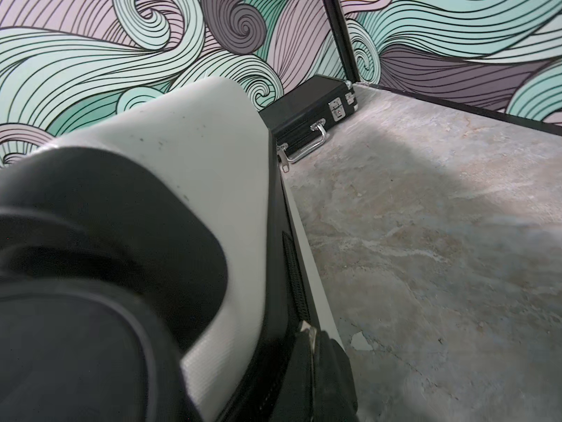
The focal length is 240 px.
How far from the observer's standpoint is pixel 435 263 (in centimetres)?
22.4

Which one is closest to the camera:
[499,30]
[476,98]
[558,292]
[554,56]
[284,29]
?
[558,292]

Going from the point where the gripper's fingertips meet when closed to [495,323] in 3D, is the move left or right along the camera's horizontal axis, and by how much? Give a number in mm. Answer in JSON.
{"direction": "right", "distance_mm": 159}

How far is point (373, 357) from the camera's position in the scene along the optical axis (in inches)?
7.86

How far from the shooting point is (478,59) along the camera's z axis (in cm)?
32.7

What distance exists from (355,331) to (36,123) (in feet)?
2.49

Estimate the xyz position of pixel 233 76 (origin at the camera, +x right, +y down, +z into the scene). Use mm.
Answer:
(-119, -323, 627)

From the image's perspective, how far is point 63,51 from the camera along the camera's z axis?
0.53m

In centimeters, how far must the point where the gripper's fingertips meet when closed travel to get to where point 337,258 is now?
20.4

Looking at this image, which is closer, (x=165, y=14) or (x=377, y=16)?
(x=377, y=16)

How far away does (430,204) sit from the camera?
0.892ft

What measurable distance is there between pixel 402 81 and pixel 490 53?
200mm

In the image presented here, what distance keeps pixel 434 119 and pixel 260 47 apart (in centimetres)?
45.6

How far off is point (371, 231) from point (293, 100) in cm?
39.4

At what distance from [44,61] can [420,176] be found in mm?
738

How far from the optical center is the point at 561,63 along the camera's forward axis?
241mm

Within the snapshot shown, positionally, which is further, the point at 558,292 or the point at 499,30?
the point at 499,30

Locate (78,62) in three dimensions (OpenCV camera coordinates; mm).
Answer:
(-417, -288, 544)

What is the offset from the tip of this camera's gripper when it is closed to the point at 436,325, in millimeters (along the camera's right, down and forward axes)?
(123, 42, 96)

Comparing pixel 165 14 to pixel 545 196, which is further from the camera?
pixel 165 14

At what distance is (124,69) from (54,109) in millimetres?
169

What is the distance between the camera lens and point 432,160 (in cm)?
31.7

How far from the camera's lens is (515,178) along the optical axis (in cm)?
23.9

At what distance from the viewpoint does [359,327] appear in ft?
0.73

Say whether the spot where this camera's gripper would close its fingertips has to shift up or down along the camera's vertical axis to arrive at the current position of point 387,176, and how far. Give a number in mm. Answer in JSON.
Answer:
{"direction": "up", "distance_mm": 98}

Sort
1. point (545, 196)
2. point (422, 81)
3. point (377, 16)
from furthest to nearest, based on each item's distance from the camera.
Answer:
1. point (377, 16)
2. point (422, 81)
3. point (545, 196)

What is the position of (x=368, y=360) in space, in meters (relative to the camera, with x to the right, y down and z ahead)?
(0.078, 0.122, 0.201)
